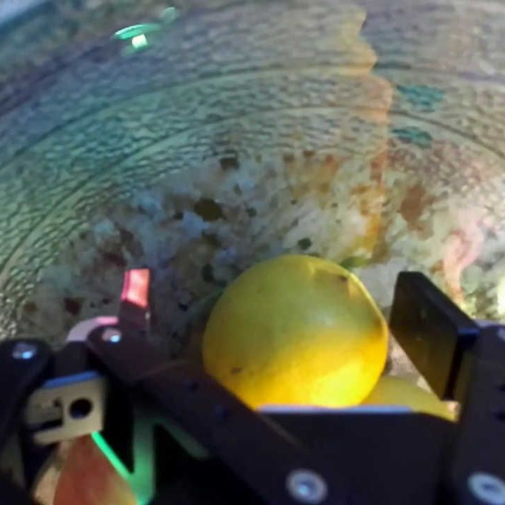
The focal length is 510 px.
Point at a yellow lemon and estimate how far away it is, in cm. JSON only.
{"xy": [296, 330], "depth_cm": 15.4}
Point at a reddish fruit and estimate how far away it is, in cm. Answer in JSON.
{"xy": [97, 474], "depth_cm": 16.1}
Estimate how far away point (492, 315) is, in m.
0.208
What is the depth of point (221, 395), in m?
0.091
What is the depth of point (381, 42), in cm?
11.1
